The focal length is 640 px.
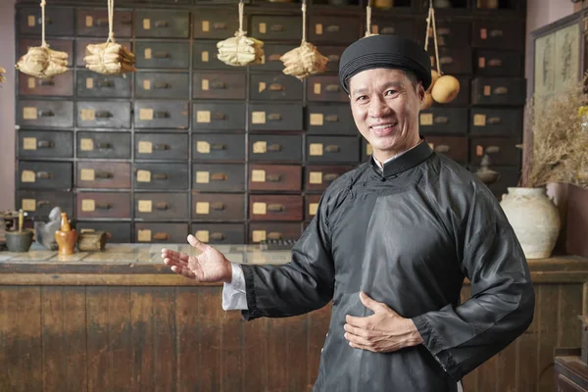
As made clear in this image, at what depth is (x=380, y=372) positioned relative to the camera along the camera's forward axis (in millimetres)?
1285

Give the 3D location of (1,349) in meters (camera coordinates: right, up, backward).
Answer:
(-1.24, -0.65, -2.72)

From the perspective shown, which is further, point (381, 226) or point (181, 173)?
point (181, 173)

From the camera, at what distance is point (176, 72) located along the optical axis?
4512 millimetres

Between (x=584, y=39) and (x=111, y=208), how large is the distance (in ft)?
10.5

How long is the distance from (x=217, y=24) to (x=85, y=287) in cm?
241

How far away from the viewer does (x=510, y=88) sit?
4.67 m

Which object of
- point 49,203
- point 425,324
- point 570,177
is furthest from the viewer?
point 49,203

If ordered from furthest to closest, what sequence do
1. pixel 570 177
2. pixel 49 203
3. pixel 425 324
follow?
1. pixel 49 203
2. pixel 570 177
3. pixel 425 324

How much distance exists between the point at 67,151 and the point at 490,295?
3.92 m

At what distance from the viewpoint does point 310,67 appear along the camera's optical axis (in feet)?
9.98

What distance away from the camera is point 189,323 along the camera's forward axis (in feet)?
9.05

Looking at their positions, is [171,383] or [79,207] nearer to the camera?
[171,383]

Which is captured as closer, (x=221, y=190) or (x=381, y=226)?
(x=381, y=226)

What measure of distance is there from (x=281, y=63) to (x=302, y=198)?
97cm

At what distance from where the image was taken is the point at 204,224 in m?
4.59

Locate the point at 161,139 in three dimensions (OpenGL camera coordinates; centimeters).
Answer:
(-94, 40, -456)

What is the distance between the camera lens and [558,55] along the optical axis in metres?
3.30

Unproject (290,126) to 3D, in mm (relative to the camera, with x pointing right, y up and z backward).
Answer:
(-24, 490, -4551)

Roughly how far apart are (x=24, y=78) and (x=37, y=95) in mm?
143

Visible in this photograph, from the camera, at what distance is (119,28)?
176 inches

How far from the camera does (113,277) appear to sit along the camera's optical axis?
272 cm

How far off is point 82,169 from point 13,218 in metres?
1.50
